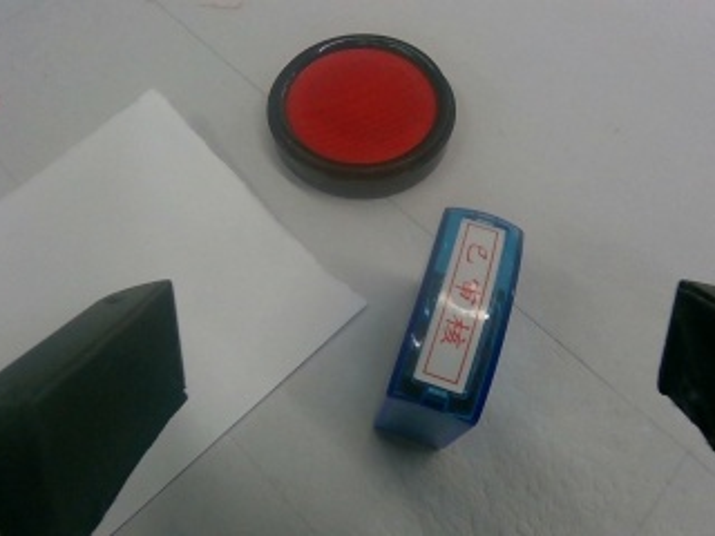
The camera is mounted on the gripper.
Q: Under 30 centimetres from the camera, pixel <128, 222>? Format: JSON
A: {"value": true}
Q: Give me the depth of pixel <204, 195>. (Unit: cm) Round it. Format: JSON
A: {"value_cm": 18}
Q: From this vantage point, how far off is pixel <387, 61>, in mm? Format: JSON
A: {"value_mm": 187}
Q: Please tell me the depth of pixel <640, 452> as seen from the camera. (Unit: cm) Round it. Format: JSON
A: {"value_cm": 14}
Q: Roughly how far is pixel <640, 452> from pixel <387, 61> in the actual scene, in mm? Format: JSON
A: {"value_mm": 159}
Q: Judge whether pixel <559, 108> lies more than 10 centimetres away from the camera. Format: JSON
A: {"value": true}
